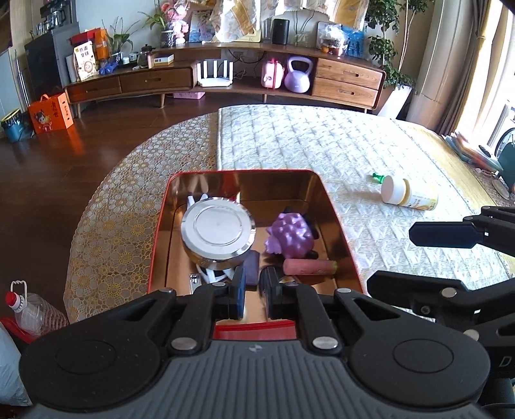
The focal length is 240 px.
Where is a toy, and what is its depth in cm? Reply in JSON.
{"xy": [290, 234], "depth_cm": 23.8}
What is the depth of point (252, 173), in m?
0.288
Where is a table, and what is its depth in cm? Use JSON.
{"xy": [122, 245], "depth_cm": 27.8}
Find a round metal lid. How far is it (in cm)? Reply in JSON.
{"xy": [217, 226], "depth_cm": 23.8}
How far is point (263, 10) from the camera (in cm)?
123.1
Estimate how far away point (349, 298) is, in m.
0.082
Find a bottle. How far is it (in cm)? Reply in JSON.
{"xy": [409, 193], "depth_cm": 32.2}
